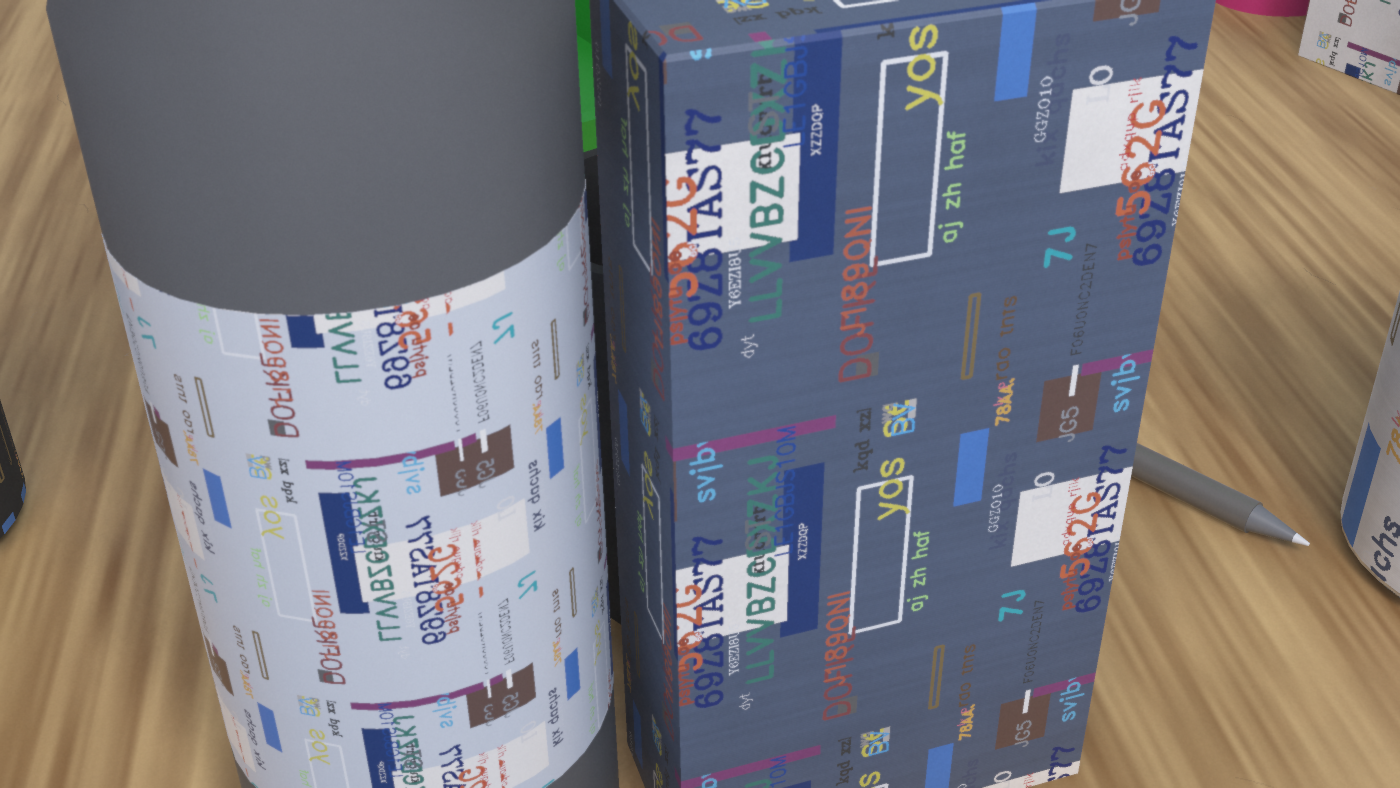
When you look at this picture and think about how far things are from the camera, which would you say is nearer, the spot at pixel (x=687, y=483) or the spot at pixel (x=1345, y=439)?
spot at pixel (x=687, y=483)
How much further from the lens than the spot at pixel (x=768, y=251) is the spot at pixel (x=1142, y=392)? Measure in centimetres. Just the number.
4.4
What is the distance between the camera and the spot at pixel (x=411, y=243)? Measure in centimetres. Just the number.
22.5
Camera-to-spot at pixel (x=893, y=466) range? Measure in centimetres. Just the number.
28.4
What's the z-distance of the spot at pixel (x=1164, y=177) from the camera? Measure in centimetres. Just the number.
26.8
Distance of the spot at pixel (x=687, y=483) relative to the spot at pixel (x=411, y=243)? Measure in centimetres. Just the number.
7.0
